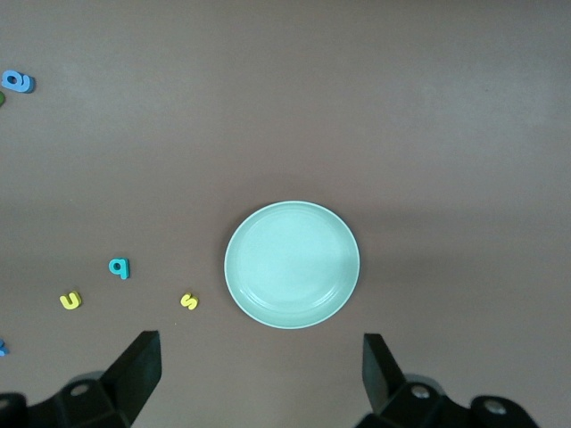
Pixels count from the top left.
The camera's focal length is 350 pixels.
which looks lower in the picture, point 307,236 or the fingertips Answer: In the picture, the fingertips appear lower than point 307,236.
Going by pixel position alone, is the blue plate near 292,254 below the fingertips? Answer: No.
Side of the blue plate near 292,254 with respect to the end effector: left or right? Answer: I'd say right.
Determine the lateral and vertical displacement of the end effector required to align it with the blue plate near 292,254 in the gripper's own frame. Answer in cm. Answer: Shift 2.1 centimeters right and 4.1 centimeters down.
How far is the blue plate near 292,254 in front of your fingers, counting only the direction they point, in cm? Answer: Approximately 35.8 centimeters.
